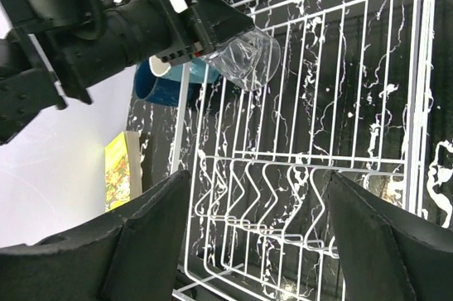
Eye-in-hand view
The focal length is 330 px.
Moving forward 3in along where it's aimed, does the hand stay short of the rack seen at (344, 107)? yes
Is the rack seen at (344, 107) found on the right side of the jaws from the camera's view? yes
